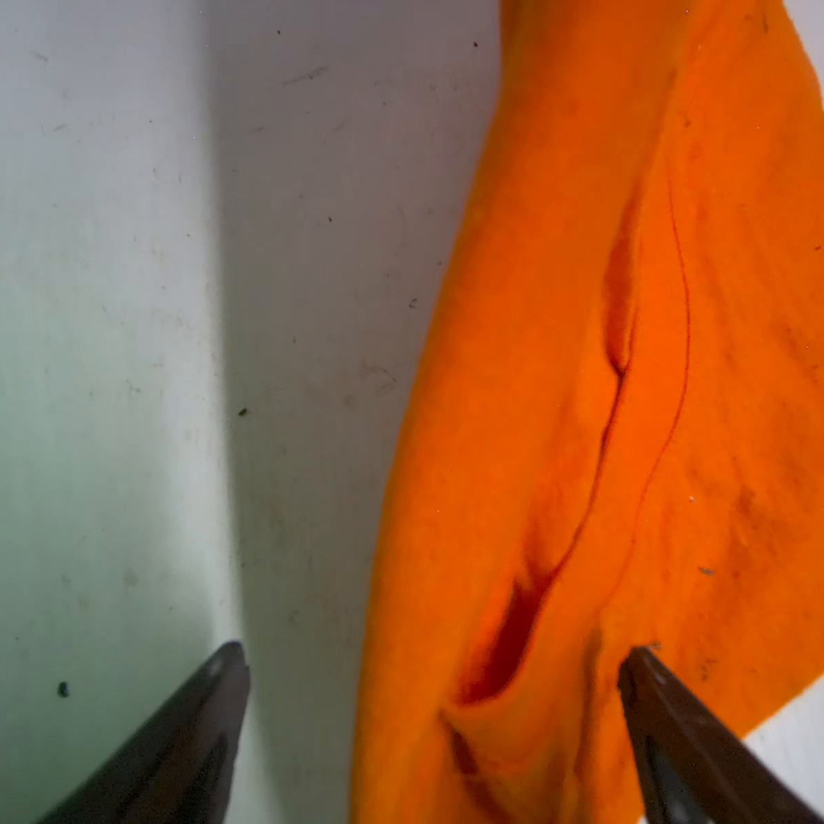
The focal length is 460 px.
Is the orange t-shirt near (728, 342) at a distance of less than 0.16 metres from the tips of the gripper fingers? Yes.
